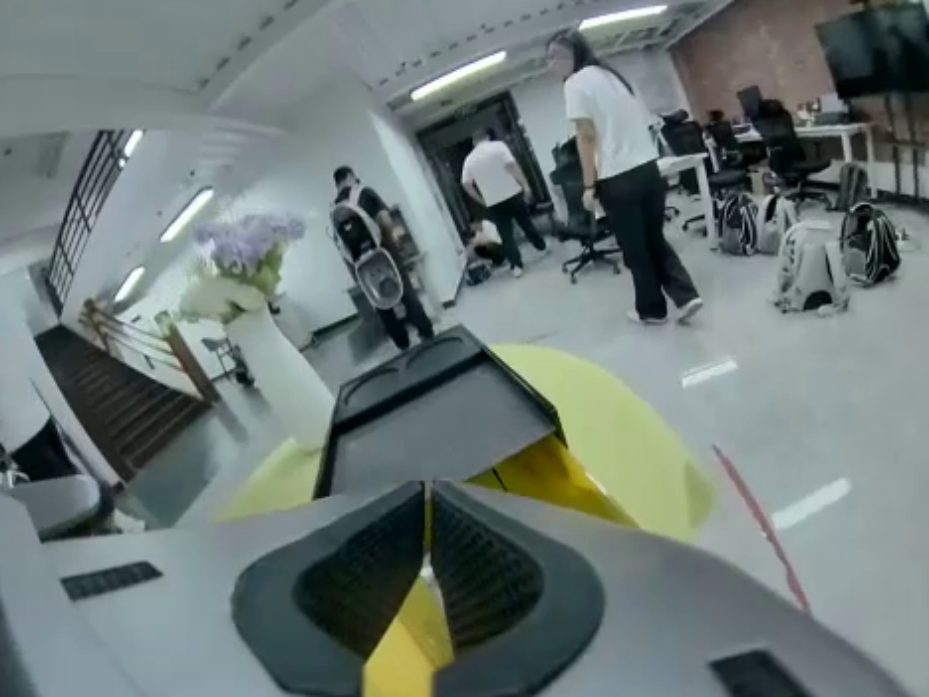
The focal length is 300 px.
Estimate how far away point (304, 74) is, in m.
2.504
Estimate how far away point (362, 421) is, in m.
0.330
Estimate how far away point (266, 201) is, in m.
3.616
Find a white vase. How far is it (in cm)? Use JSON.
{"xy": [290, 386], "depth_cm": 44.1}
